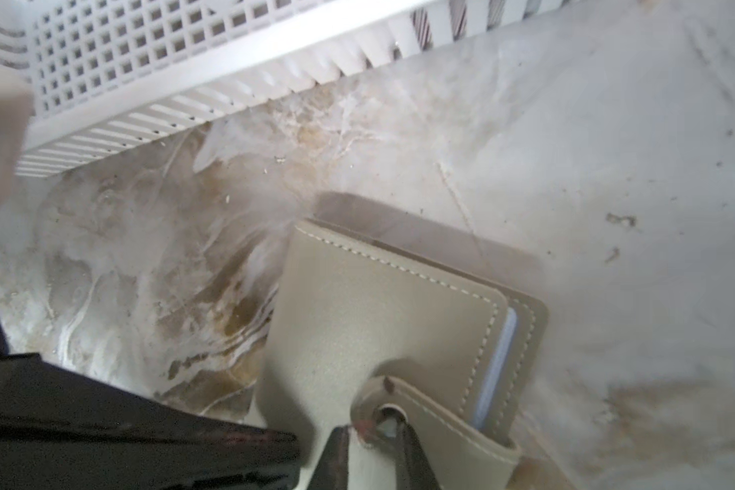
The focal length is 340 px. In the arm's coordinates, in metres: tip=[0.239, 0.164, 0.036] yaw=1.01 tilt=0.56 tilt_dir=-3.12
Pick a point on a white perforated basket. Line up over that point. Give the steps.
White perforated basket: at (147, 43)
Spot straight below the gripper: (379, 439)
Error right in the image ~ -0.105 m
Error up in the image ~ 0.131 m
Image right, in the arm's axes = (cos(yaw), sin(yaw)) = (cos(1.01), sin(1.01)) = (0.532, 0.847)
Image up, in the arm's axes = (-sin(yaw), cos(yaw)) = (-0.847, 0.532)
Move = error right * image right + error up * image up = -0.105 * (0.532, 0.847) + 0.131 * (-0.847, 0.532) = (-0.167, -0.019) m
Target = tip + move = (0.239, 0.164) + (-0.167, -0.019) = (0.072, 0.145) m
Distance to move = sqrt((-0.167)**2 + (-0.019)**2) = 0.168 m
Lined up to begin with (within 0.02 m)? 0.168 >= 0.02, so no
